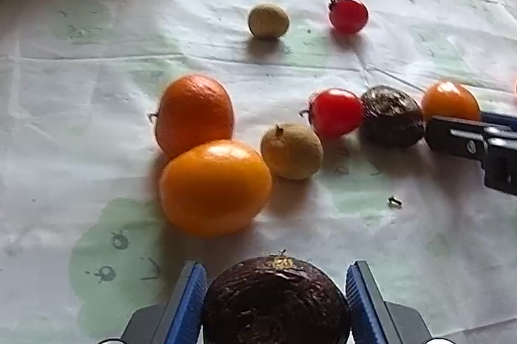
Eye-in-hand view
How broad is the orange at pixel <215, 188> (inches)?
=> Close to 1.7 inches.
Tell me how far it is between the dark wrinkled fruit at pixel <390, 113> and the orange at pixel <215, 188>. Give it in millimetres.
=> approx 111 millimetres
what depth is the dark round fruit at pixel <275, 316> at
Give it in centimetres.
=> Around 10.1 centimetres.
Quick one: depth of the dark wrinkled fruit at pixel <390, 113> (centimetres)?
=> 21.0 centimetres.
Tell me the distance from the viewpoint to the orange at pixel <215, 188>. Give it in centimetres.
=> Around 14.5 centimetres.
